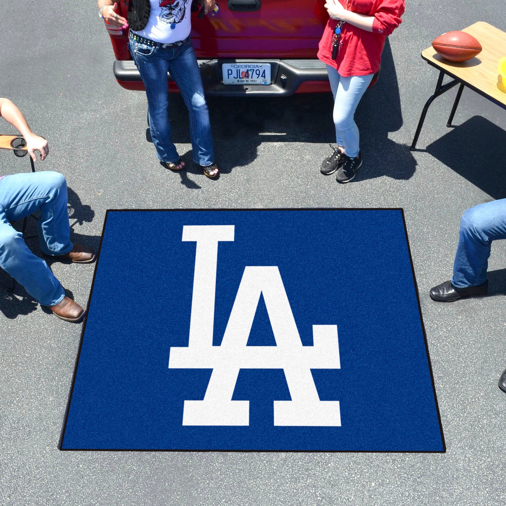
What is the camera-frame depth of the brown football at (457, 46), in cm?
332.6
